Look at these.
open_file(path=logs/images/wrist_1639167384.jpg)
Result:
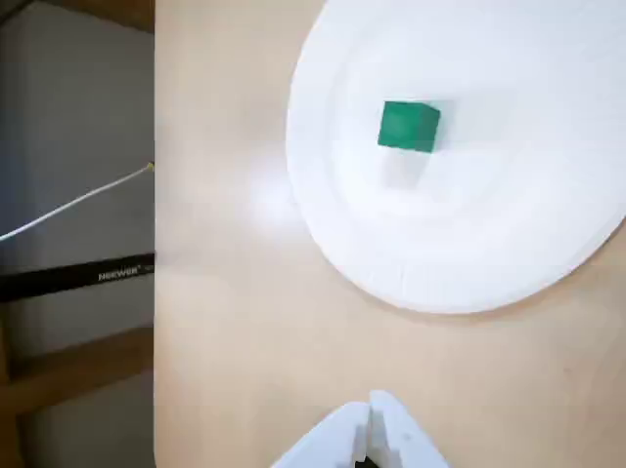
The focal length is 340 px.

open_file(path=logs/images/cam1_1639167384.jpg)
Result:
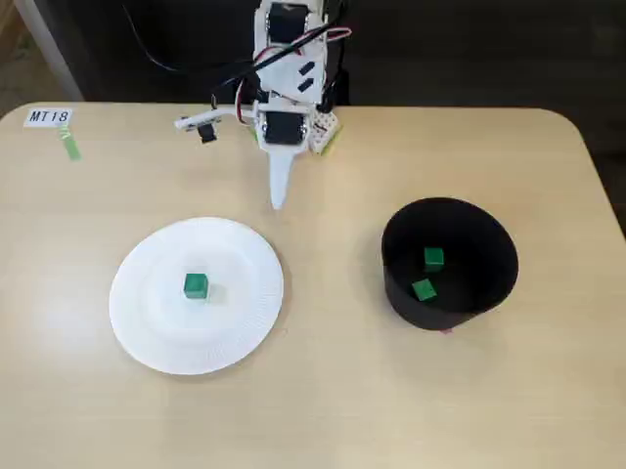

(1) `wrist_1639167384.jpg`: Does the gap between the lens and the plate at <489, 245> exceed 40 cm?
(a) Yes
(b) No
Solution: b
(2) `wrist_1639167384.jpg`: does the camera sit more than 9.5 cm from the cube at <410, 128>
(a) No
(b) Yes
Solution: b
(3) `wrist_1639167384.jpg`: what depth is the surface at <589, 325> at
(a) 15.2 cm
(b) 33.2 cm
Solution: a
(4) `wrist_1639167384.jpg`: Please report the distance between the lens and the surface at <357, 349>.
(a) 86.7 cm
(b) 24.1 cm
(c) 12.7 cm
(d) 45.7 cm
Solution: b
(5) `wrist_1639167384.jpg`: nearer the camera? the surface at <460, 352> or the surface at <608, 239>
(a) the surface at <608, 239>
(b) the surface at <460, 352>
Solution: a
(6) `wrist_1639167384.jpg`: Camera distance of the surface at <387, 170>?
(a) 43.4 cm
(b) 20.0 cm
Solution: b
